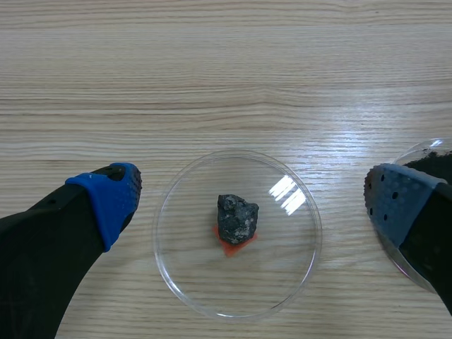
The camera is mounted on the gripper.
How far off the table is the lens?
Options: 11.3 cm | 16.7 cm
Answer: 16.7 cm
